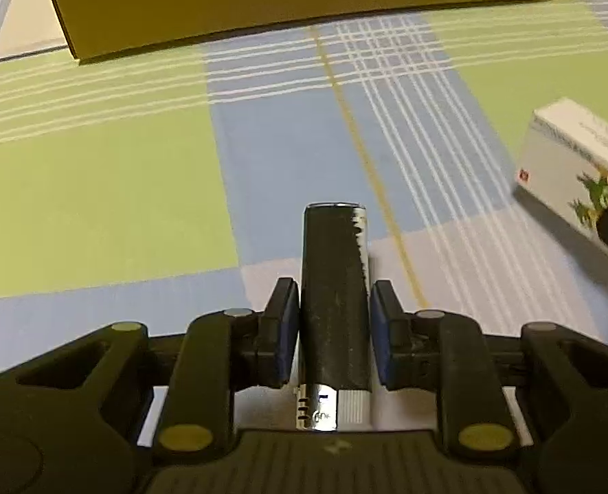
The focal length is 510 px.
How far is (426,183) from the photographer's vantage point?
0.788ft

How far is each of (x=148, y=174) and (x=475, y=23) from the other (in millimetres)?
228

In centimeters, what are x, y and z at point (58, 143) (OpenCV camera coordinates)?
(-13.2, -5.1, 24.8)

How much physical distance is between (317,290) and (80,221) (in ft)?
0.43

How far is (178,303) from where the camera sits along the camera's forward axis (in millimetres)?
210

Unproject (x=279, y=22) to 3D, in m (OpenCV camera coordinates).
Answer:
(-0.016, -0.137, 0.295)

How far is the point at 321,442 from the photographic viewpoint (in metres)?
0.07

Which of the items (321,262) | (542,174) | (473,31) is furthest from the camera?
(473,31)

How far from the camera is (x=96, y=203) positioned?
232mm

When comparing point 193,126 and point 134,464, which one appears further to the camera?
point 193,126

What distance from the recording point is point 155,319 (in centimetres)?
20.6

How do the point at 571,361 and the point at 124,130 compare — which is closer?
the point at 571,361

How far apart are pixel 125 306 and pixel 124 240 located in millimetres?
32

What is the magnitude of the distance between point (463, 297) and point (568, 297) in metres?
0.05

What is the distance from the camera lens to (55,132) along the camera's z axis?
0.25m

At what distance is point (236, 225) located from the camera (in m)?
0.23

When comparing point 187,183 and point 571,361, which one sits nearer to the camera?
point 571,361

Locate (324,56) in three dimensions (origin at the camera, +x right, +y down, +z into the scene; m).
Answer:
(0.011, -0.110, 0.282)

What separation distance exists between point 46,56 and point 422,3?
246mm

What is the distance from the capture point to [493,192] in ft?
0.78

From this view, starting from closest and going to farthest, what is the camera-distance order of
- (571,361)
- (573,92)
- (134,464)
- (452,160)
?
(134,464) → (571,361) → (452,160) → (573,92)

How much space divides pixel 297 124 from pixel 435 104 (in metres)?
0.08

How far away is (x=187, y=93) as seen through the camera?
0.27m
